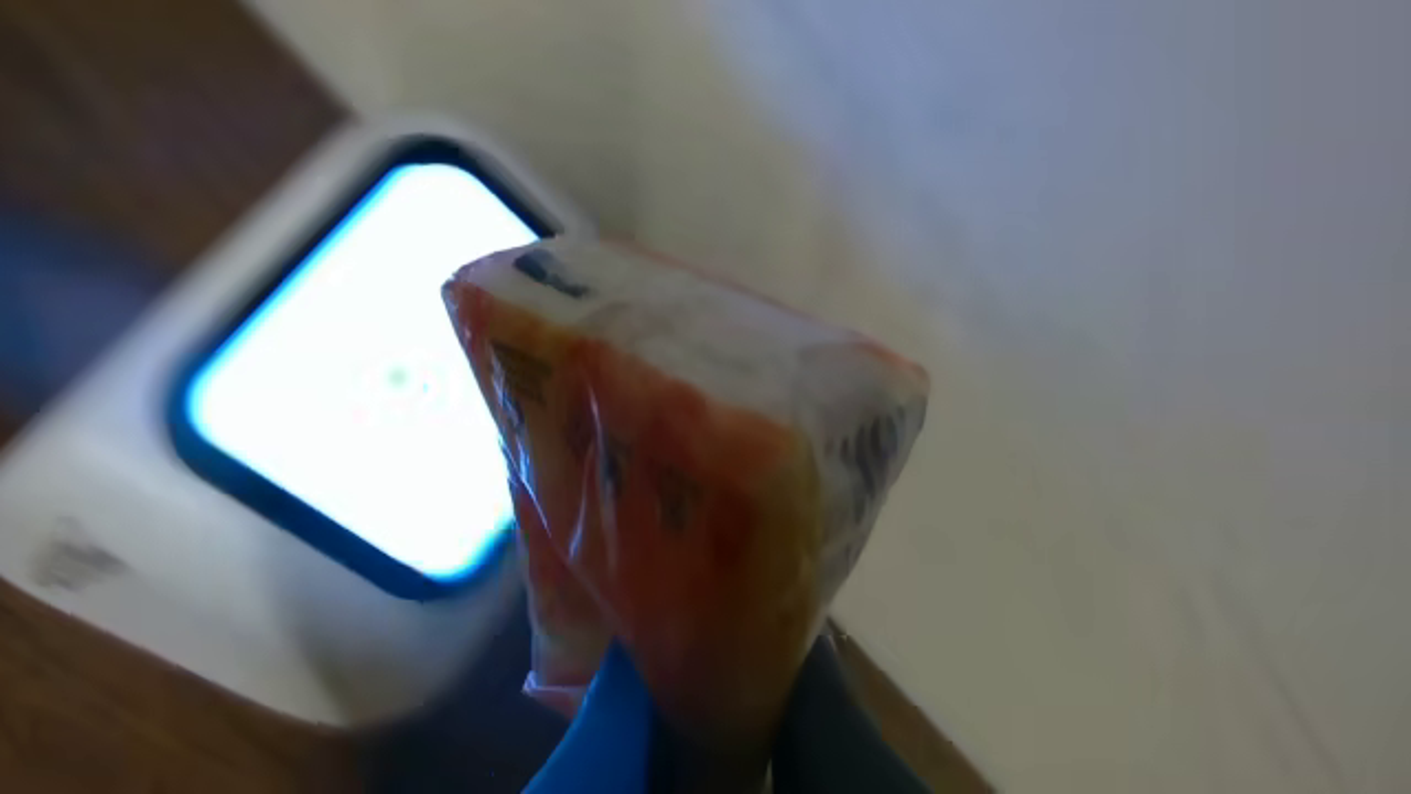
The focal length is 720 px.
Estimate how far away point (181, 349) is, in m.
0.122
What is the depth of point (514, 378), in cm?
8.3
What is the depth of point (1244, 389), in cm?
16.6
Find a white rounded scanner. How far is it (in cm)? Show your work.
Pixel: (331, 640)
Endpoints: (190, 669), (451, 125)
Span in the image = sqrt((451 - 190)^2 + (669 - 125)^2) = 603 px
Physical span ≈ 11.8 cm
Depth = focal length * physical span / span in the image = 720 * 11.8 / 603 = 14.1 cm
